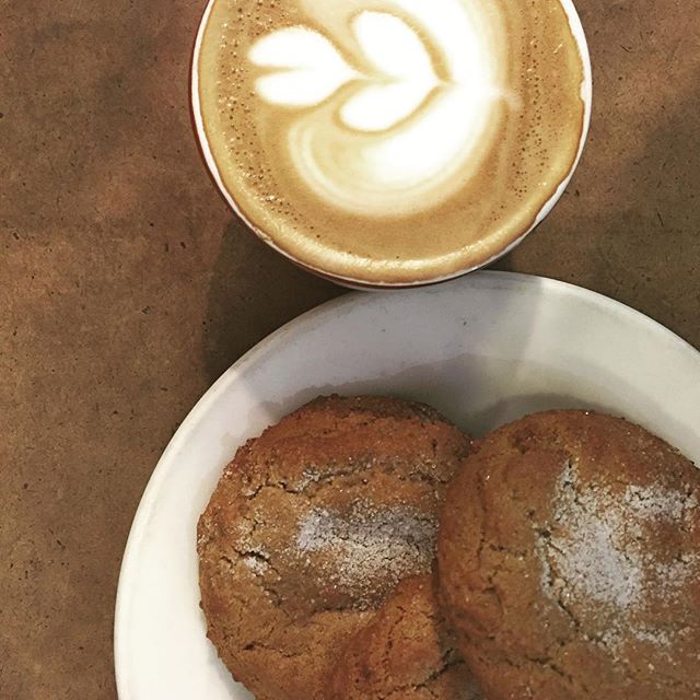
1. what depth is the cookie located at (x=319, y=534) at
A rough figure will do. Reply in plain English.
The camera is separated from the cookie located at (x=319, y=534) by 32 centimeters.
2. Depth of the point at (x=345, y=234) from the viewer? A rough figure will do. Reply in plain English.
The camera sees the point at (x=345, y=234) at a depth of 28 centimeters.
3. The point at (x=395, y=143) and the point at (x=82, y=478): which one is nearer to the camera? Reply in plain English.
In the comparison between the point at (x=395, y=143) and the point at (x=82, y=478), the closer to the camera is the point at (x=395, y=143).
